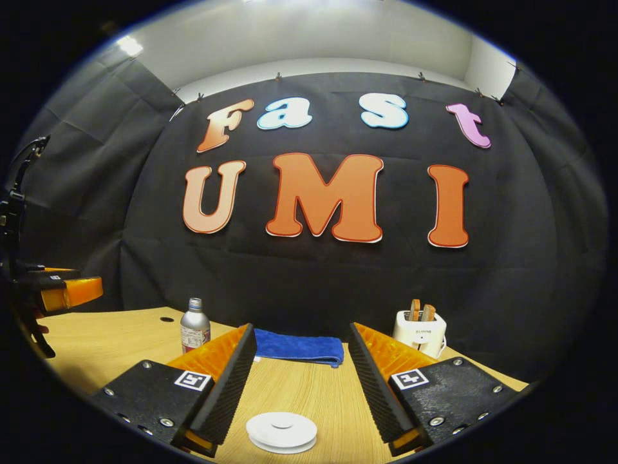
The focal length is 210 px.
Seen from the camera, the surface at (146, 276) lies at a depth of 72.7 centimetres.
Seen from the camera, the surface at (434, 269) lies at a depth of 54.2 centimetres.
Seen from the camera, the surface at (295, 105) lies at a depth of 76.5 centimetres.
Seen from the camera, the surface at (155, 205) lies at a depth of 79.7 centimetres.
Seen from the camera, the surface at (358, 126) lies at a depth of 67.1 centimetres.
